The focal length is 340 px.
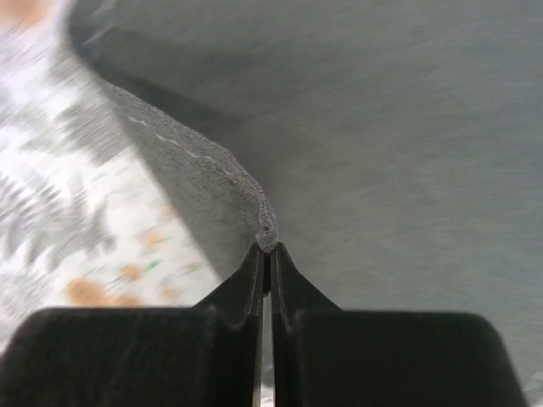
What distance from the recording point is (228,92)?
0.750ft

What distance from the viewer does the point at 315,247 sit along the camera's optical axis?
10.75 inches

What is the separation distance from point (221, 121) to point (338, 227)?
120 millimetres

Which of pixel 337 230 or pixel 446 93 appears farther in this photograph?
pixel 337 230

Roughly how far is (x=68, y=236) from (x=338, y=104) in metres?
0.25

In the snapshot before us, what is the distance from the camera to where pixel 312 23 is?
0.682 feet

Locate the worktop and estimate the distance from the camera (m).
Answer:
[49, 169], 0.261 m

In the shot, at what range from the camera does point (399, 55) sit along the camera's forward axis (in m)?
0.21

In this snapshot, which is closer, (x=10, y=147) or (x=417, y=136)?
(x=417, y=136)

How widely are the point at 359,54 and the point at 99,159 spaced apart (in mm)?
202

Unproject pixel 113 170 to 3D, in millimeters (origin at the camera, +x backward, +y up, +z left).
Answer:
(-258, 26, 122)

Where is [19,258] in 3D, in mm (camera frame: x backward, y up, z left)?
(-300, -50, 229)

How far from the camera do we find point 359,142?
0.24m

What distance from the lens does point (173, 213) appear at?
0.27 metres

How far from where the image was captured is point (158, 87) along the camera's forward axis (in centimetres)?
23.0

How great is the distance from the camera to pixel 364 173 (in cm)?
24.5

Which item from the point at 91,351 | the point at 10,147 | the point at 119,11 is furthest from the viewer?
the point at 10,147

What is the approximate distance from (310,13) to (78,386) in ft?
0.74
